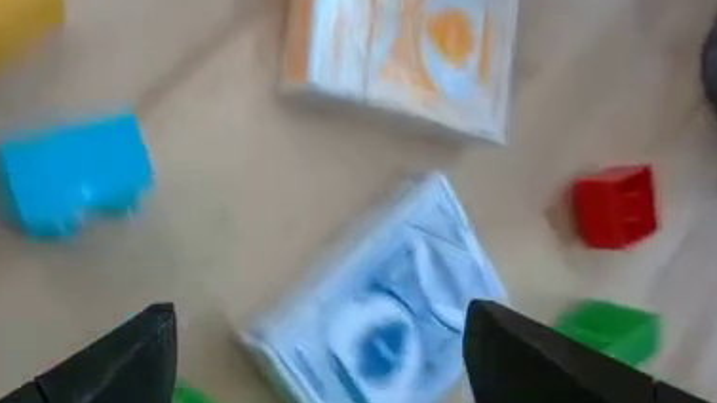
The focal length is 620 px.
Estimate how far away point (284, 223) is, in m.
0.205
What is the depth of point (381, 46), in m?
0.201
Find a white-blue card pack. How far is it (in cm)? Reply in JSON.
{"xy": [354, 346], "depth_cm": 19.7}
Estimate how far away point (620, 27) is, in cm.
30.5
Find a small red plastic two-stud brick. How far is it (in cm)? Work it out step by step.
Pixel: (613, 194)
Edges: (610, 167), (619, 247)
Apparent size = √((619 - 610)² + (247 - 167)²) = 81 px
True size ≈ 3.6 cm
Distance from the camera = focal length · true size / apparent size = 620 · 3.6 / 81 = 27.6 cm
